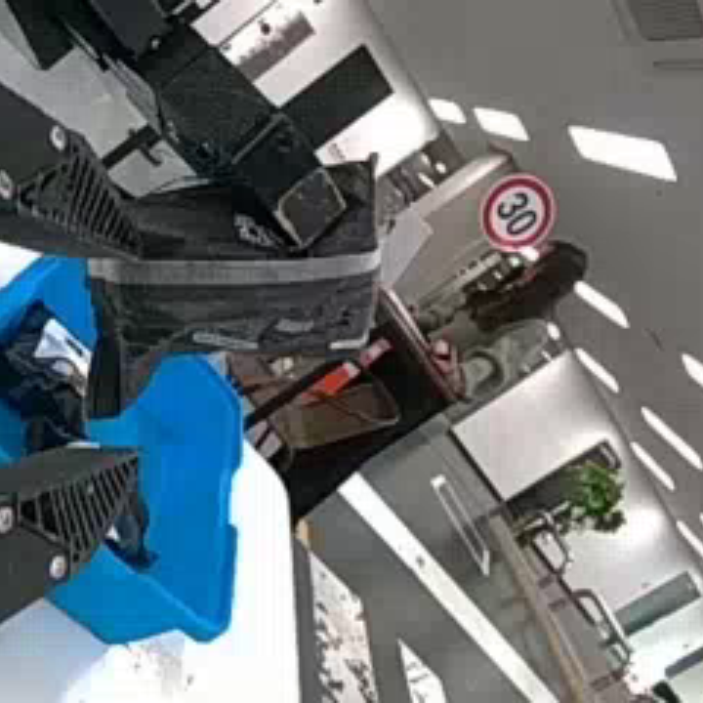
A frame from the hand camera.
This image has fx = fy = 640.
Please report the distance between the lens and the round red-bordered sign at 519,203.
roughly 3579 mm
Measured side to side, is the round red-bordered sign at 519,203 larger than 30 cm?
yes
